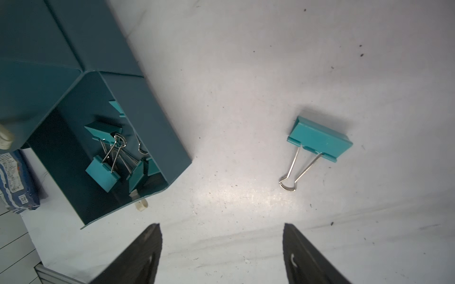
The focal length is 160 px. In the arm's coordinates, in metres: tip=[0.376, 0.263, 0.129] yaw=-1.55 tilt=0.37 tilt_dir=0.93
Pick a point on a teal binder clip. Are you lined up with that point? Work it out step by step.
Teal binder clip: pixel (311, 136)
Spot straight below the gripper: (249, 163)
Gap right in the picture ~ 0.062 m
Gap up in the picture ~ 0.040 m
Picture right, in the arm's axes = (cos(yaw), sin(yaw)) = (cos(-1.55), sin(-1.55)) = (0.021, -1.000)
Picture up, in the arm's axes = (-sin(yaw), cos(yaw)) = (1.000, 0.021)
Move = gap right * picture right + gap up * picture up = 0.062 * (0.021, -1.000) + 0.040 * (1.000, 0.021) = (0.041, -0.061) m
Goal = tip + move = (0.376, 0.263) + (0.041, -0.061) = (0.417, 0.202) m
Length of the move = sqrt(0.041**2 + (-0.061)**2) = 0.073 m
Lined up (within 0.02 m)? 0.073 >= 0.02, so no
